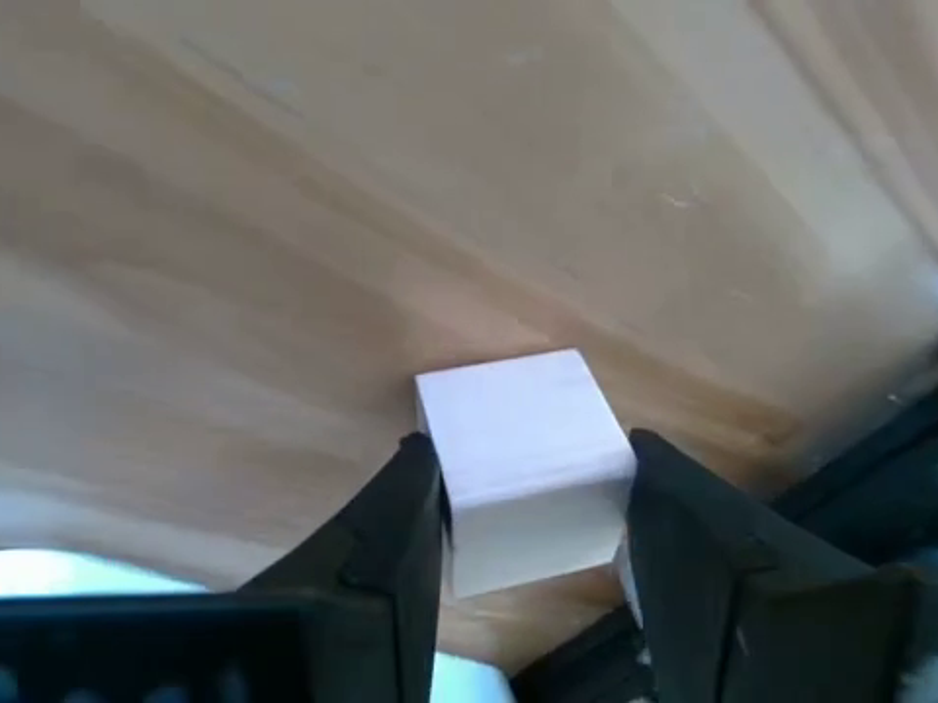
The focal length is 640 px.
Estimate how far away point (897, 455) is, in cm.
15.1
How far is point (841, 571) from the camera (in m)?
0.062
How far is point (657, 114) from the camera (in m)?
0.098
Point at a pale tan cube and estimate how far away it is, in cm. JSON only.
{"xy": [518, 485], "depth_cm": 9.6}
